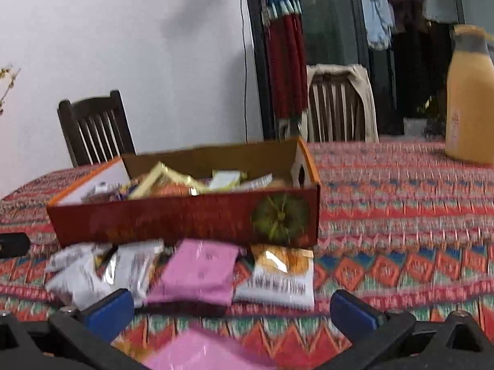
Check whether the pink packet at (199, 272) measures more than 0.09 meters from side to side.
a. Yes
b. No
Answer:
b
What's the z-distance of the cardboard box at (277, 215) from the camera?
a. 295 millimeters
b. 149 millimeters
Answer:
a
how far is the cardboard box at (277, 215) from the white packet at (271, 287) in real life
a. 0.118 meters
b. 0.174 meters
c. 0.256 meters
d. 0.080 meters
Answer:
d
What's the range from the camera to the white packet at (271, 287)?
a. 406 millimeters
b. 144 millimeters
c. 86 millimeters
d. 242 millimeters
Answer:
d
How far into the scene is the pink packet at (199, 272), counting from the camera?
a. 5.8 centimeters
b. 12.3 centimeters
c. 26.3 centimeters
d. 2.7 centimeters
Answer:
c
